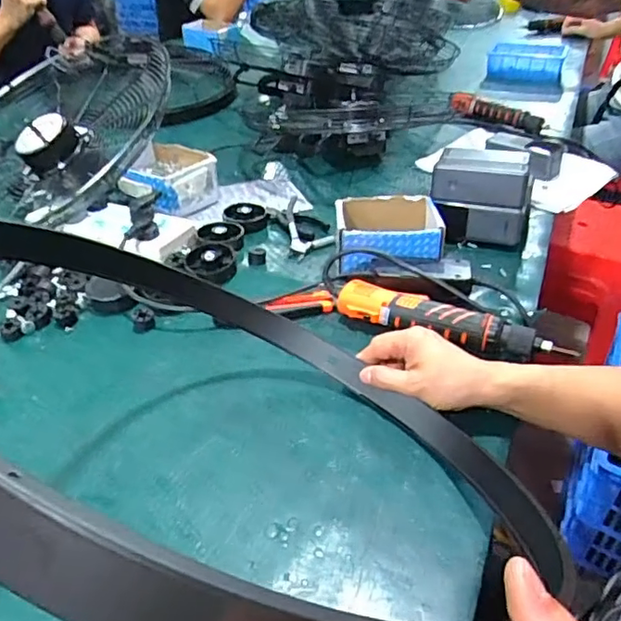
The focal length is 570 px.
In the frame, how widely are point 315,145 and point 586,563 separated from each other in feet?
2.998

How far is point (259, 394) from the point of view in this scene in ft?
1.980

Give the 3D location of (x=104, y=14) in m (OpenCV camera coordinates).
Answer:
(-0.853, -1.228, 2.410)

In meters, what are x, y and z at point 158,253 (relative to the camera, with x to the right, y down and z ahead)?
(-0.198, -0.074, 0.755)

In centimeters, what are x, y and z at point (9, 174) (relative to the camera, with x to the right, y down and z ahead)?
(-44.2, -20.0, 86.0)

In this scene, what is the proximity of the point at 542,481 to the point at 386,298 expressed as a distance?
34.20 inches

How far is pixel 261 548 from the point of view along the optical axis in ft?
1.518

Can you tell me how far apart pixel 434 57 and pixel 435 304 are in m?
0.900

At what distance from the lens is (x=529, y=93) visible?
4.259ft

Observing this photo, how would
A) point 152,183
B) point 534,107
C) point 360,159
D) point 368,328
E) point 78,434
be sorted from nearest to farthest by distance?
point 78,434
point 368,328
point 152,183
point 360,159
point 534,107

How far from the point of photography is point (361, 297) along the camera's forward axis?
0.661m

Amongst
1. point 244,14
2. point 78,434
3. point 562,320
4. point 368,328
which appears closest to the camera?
point 78,434

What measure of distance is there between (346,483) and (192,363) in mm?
229

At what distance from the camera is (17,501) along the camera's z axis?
6.52 inches

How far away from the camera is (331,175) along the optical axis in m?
1.020

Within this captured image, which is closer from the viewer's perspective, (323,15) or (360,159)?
(360,159)

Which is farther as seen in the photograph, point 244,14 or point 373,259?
point 244,14

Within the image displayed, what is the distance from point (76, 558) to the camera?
0.542 feet

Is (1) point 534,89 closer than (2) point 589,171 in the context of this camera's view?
No

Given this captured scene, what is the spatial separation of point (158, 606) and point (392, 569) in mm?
319

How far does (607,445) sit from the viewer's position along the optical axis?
50.4cm

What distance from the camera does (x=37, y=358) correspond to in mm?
662

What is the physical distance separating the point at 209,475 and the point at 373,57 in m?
1.044
